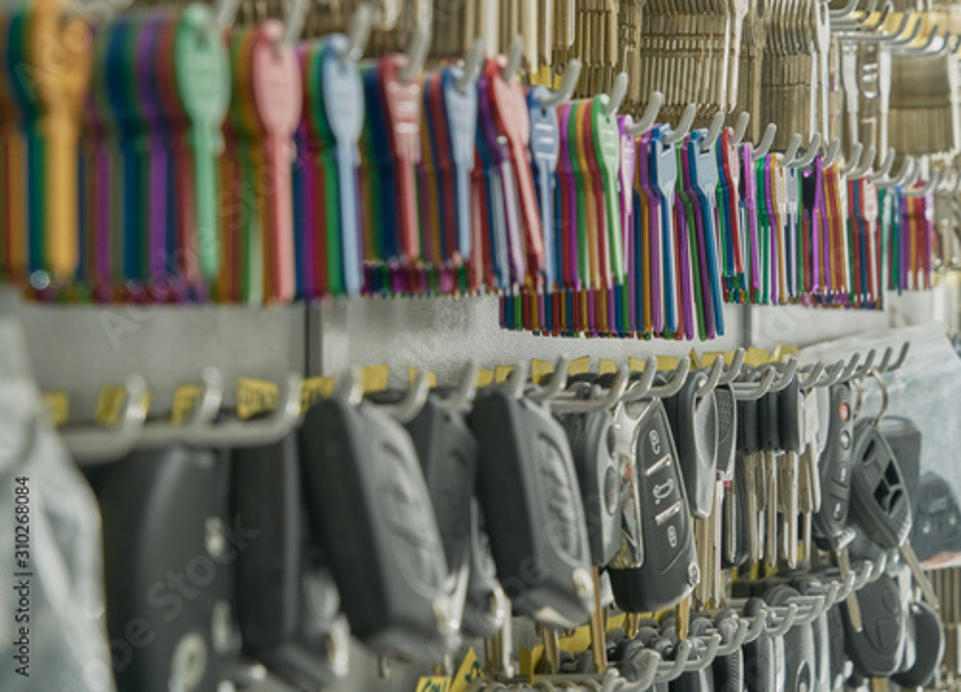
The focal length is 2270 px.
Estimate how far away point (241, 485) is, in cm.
56.0
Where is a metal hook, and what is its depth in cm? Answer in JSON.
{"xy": [252, 427], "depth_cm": 55.1}
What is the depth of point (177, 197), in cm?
51.0
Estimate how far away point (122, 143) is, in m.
0.509
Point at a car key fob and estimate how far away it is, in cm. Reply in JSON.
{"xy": [377, 529], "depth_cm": 55.4}
